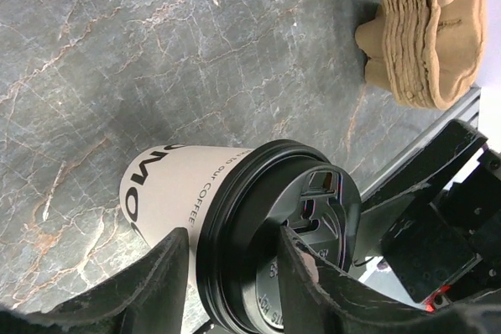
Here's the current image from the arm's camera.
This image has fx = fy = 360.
you're the gripper. is the cup less than 5 cm from your fingertips? (yes/no)
Yes
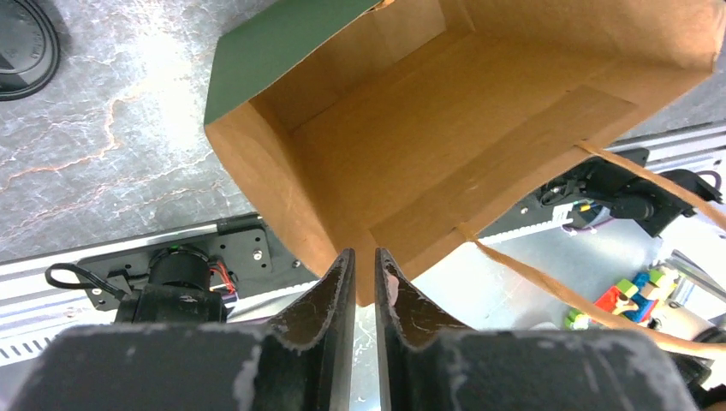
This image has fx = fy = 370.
you're the gripper. is the black lid less than 70 cm from your fingertips? (yes/no)
Yes
